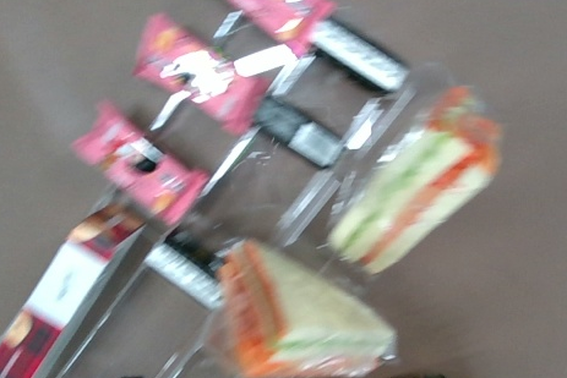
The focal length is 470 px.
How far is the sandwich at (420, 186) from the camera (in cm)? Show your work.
Actual span ≈ 4.9 cm
Opposite edges: (391, 159), (451, 214)
Apparent span = √((451 − 391)² + (214 − 159)²) = 81 px
Distance from the camera = focal length × actual span / apparent span = 470 × 4.9 / 81 = 28.4 cm
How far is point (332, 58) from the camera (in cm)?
35.3
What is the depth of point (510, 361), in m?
0.560
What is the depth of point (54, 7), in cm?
47.3
